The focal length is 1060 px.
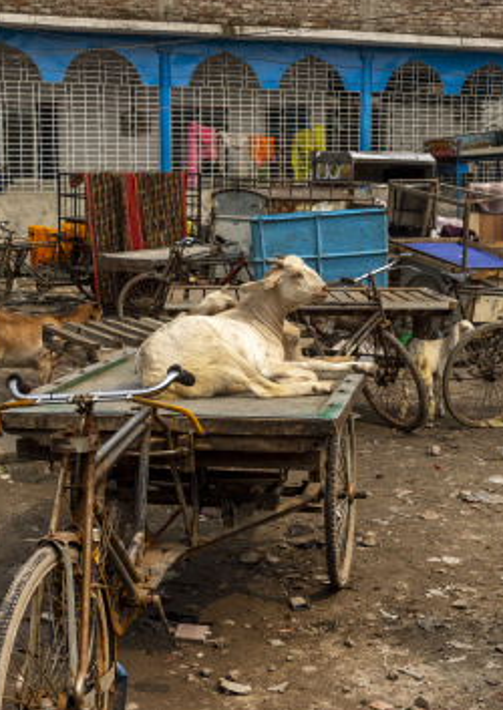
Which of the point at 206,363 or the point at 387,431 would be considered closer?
the point at 206,363

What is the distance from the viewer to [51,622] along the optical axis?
3.16 meters

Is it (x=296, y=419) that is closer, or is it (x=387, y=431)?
(x=296, y=419)

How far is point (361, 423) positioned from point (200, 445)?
4.84 meters

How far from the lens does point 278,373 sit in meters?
5.24

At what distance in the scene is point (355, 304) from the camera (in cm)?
812

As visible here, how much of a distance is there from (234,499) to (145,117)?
16919mm

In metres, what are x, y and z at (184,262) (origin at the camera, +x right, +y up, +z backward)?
(-0.81, 1.11, -12.71)

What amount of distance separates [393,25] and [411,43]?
558 mm

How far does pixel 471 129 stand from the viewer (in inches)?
935

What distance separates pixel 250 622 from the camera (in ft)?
16.1

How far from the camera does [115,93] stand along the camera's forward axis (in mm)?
20514

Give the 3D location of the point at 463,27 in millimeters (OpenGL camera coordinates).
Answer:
(4530, 7024, -22988)

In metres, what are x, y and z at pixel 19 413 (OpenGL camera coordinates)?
(-0.97, -0.24, -4.40)

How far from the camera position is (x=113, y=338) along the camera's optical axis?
665cm

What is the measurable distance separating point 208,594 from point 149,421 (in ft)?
4.94

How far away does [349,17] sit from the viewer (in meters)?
21.9

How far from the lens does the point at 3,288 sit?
1618 cm

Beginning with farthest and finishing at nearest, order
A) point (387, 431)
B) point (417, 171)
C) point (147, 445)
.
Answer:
point (417, 171) → point (387, 431) → point (147, 445)

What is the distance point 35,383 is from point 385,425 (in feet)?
9.74

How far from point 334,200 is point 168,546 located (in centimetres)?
1150

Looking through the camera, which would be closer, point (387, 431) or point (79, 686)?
point (79, 686)

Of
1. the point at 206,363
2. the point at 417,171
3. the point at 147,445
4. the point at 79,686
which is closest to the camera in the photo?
the point at 79,686
